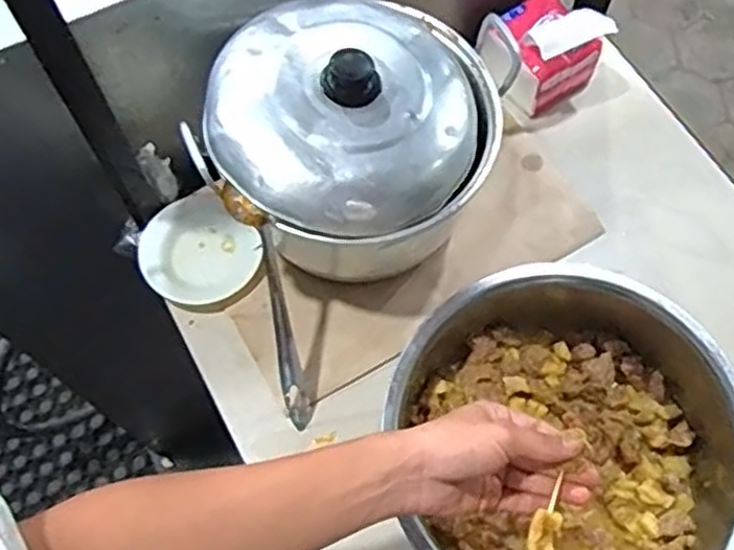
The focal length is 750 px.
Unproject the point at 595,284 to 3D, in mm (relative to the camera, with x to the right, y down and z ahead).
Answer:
(196, 9, 633)

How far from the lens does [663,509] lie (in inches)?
24.57

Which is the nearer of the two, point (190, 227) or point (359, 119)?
point (359, 119)

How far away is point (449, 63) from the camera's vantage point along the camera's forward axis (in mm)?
673

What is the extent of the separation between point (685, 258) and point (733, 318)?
0.080 m

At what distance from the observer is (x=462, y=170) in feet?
2.125

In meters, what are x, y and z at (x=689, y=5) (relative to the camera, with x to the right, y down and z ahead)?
(0.936, -0.780, 2.160)

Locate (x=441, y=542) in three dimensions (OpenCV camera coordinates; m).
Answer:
(0.064, 0.228, 0.626)

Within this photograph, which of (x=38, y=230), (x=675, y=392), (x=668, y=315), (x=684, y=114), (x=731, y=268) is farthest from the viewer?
(x=684, y=114)

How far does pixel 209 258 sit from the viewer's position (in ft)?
2.538

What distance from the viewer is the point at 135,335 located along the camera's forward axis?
3.551ft

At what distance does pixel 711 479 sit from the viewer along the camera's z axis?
2.035 ft

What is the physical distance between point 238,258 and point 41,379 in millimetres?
1037

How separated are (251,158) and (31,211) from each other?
1.035 feet

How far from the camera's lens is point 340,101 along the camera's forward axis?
62.8 cm

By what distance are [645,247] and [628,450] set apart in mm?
238

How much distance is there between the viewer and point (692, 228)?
79.0 centimetres

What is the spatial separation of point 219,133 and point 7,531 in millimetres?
351

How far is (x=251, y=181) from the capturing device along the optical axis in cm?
60.4

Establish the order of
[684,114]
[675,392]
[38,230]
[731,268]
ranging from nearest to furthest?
[675,392] < [731,268] < [38,230] < [684,114]

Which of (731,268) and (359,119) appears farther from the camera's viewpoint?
(731,268)

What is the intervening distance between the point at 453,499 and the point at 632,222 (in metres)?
0.440

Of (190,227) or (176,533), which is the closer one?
(176,533)
